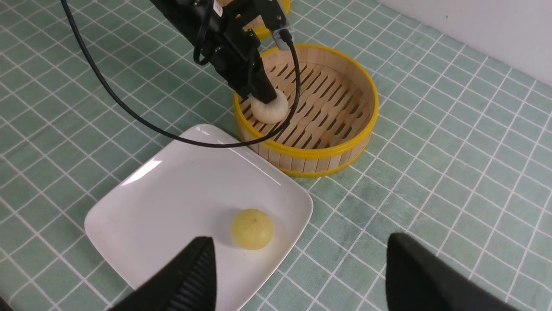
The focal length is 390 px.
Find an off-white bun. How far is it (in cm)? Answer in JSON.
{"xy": [269, 112], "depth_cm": 58.3}
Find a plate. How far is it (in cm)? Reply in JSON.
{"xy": [179, 200], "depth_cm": 55.9}
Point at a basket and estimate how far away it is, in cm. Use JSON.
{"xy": [321, 144], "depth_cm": 59.5}
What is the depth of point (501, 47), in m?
0.736
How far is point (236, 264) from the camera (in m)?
0.512
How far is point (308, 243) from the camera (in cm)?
53.7
